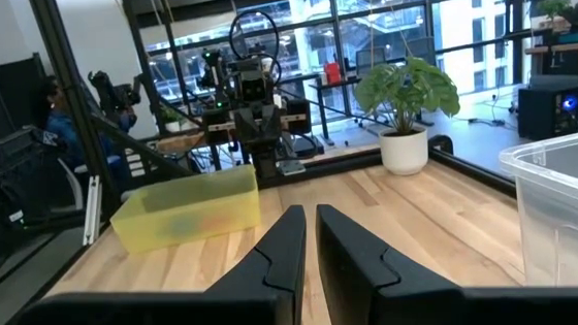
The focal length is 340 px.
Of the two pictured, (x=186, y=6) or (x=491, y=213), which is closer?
(x=491, y=213)

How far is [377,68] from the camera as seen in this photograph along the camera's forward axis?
26.61 inches

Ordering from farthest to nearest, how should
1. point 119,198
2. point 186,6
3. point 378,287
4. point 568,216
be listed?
point 186,6 > point 119,198 > point 568,216 > point 378,287

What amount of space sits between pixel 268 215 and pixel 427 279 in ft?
1.875

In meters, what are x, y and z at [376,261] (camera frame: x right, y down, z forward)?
(0.018, 0.021, 0.070)

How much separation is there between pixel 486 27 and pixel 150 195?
4937mm

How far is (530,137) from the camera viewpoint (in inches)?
127.11

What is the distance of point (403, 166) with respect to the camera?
0.686m

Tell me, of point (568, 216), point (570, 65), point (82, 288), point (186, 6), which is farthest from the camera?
point (186, 6)

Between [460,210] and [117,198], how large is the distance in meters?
0.683

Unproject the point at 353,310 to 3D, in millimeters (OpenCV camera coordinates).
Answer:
(15, 34, 76)

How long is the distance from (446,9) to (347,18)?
129.5cm

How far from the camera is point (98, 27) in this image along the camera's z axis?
3940 mm

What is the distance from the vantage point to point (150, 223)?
1.829 feet

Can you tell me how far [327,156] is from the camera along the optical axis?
87.6 centimetres

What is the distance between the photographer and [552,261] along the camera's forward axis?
269 mm

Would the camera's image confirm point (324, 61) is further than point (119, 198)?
Yes

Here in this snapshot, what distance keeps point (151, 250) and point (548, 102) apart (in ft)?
11.754

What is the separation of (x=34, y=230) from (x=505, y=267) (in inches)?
35.39

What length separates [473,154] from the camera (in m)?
3.112

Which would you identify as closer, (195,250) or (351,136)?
(195,250)

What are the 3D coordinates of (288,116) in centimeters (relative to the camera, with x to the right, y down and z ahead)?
(-0.1, -8.3, 60.3)

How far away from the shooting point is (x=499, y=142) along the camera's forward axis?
325.7cm
